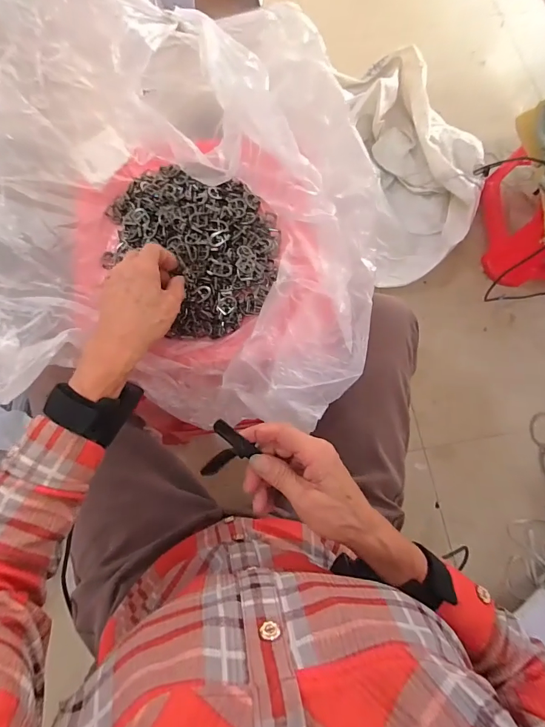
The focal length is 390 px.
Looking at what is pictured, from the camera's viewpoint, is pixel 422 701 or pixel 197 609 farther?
pixel 197 609

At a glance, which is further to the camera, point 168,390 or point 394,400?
point 394,400

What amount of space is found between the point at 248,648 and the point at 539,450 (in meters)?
0.900

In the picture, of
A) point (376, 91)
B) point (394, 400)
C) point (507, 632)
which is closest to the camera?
point (507, 632)

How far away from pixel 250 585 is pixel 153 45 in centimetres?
48.0

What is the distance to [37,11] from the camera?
1.072ft

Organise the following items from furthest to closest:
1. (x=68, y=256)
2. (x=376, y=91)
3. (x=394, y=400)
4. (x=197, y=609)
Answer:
(x=376, y=91)
(x=394, y=400)
(x=68, y=256)
(x=197, y=609)

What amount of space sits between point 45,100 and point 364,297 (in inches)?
15.10

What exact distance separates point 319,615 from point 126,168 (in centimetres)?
47.5

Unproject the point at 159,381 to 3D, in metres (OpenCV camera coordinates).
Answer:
(-0.117, 0.015, 0.396)

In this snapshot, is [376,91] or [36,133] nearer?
[36,133]

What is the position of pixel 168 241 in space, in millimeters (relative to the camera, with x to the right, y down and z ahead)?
(-117, -140, 417)

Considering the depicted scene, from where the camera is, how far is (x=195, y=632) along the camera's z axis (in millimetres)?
237

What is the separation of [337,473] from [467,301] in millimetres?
787

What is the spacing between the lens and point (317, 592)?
0.891ft

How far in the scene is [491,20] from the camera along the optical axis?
1.090m

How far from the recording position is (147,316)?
0.338 metres

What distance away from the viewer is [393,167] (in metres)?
0.979

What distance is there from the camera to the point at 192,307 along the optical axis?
41.7 cm

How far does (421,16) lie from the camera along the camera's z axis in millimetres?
1079

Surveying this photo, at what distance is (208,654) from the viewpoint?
226mm

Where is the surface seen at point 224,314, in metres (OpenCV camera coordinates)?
(-0.053, -0.055, 0.408)

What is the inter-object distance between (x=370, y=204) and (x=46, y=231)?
1.078 feet
